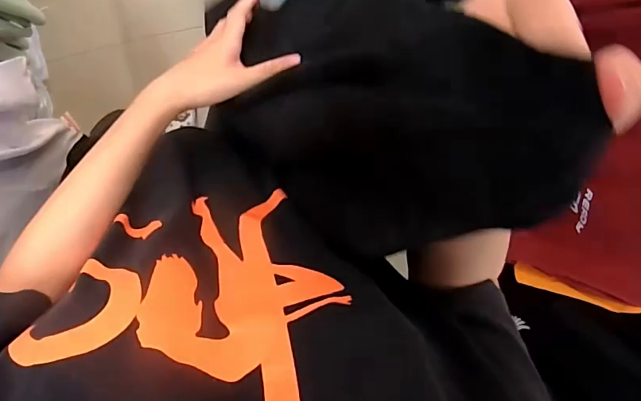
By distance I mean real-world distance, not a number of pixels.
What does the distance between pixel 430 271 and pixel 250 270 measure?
0.125 metres

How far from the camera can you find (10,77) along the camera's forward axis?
1.578ft

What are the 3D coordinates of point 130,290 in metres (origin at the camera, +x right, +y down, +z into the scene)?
(-0.098, 0.047, 0.241)

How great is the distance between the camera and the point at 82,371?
0.198m

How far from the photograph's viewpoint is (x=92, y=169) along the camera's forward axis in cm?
33.3

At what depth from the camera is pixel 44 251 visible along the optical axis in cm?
30.2

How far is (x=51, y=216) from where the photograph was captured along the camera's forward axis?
318 mm

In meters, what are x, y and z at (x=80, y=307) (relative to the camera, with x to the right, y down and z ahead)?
(-0.124, 0.056, 0.231)

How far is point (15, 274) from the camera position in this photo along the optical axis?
0.296m

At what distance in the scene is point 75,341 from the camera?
0.686 ft

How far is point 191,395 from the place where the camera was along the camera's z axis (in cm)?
20.3

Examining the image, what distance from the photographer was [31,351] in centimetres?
20.8

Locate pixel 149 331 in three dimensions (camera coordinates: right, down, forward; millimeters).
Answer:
(-82, 64, 223)
